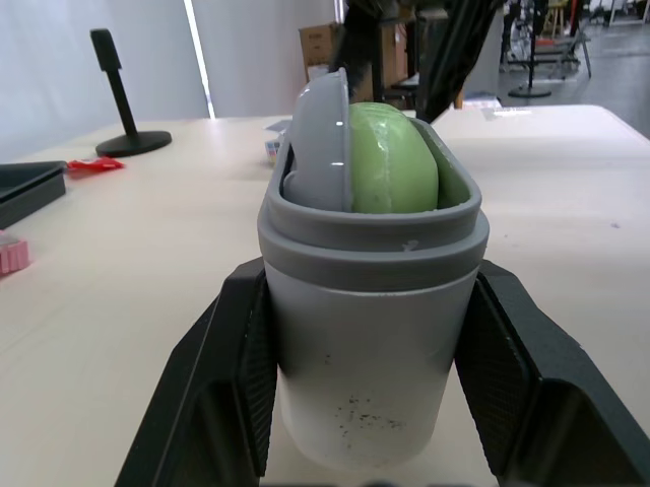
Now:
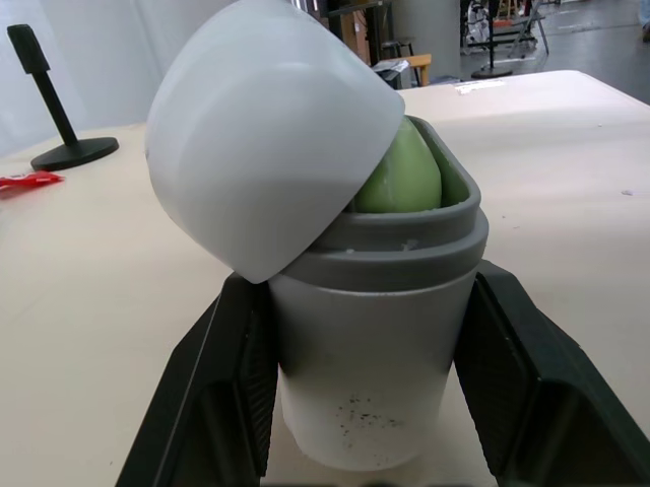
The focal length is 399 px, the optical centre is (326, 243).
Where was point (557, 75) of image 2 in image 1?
[581, 107]
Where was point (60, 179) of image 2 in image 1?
[122, 166]
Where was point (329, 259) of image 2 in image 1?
moved
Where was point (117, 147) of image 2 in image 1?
[170, 141]
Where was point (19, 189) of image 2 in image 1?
[87, 172]
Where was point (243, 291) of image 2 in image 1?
on the gripper
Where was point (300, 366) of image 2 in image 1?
on the gripper
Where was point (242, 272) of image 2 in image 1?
on the gripper
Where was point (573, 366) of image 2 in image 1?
on the gripper
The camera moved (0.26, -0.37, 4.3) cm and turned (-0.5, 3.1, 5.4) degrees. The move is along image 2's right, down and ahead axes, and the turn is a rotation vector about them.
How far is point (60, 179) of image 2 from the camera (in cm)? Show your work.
Same point in image 1: (122, 166)
Lens distortion: small
With the camera's turn undone = (122, 166) rotated by (0.5, -3.1, -5.4) degrees = (87, 181)
Shift in x = 87 − 60 = 27 px
Pixels from centre = 87 − 326 = -239 px
Depth = (focal length × move right − pixels from centre × move ahead) ÷ shift = (399 × 0.26 − (-239) × 4.3) ÷ 27 = (103.74 − (-1027.7)) ÷ 27 = 1131.44 ÷ 27 = 41.9 cm
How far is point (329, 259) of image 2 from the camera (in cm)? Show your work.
Same point in image 1: it moved, so can't triangulate
Estimated depth ≈ 6.3 cm
